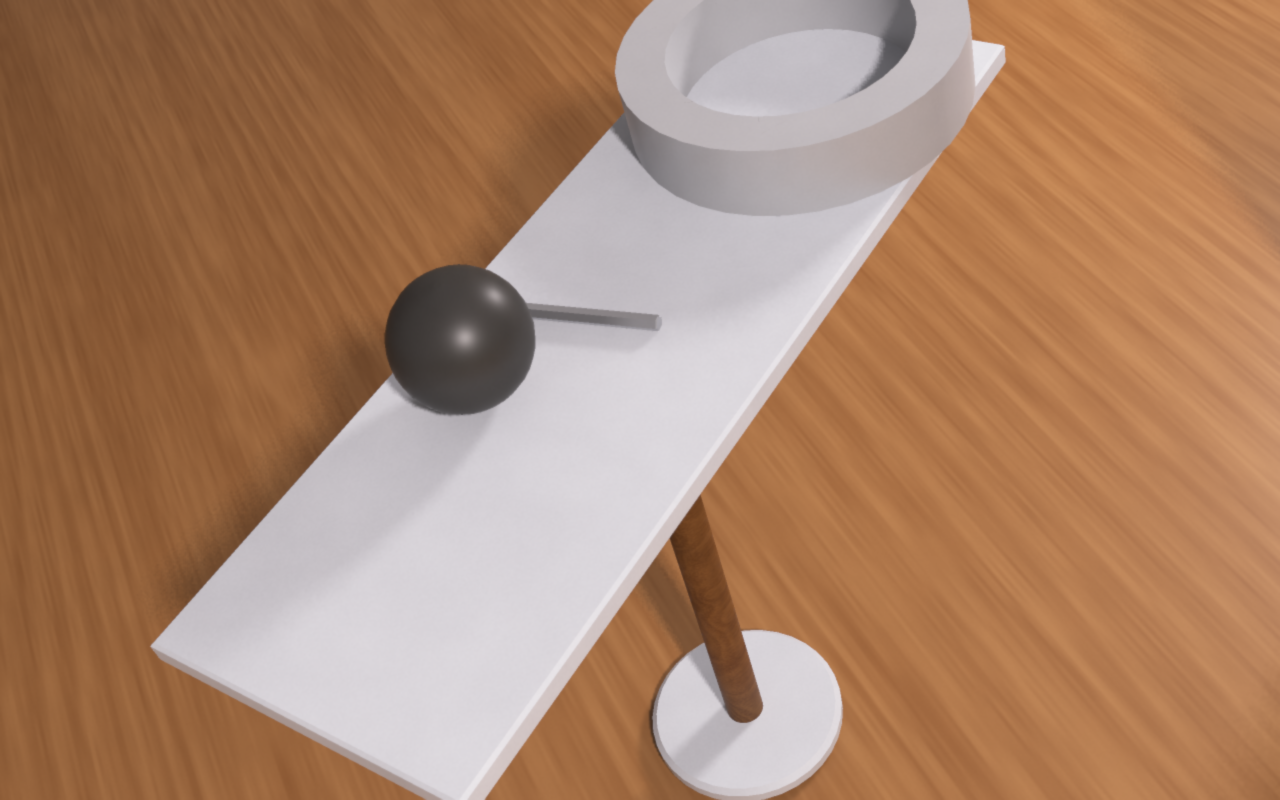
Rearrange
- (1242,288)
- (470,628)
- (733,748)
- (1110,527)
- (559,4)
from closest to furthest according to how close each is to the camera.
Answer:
1. (470,628)
2. (733,748)
3. (1110,527)
4. (1242,288)
5. (559,4)

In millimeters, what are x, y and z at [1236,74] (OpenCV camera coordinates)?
(297, -162, 782)

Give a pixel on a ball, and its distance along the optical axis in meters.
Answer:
(460, 339), 0.397 meters

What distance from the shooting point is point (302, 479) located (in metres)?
0.423

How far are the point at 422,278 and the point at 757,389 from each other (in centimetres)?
9.2

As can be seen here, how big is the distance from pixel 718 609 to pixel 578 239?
0.143 metres

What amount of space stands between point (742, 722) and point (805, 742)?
1.00 inches

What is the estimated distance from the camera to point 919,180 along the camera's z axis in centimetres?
45.9

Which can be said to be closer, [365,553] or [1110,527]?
[365,553]

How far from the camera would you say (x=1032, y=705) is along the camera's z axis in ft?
1.872

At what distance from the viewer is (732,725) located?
22.95 inches

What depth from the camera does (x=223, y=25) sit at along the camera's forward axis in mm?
1037

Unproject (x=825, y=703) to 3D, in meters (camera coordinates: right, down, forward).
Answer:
(0.069, 0.112, 0.581)

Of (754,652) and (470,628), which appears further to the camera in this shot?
(754,652)

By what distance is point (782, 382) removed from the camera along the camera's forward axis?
0.707 metres

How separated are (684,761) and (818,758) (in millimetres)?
49

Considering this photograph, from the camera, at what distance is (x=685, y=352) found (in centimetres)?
42.4

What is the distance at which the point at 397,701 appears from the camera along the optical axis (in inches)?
14.40
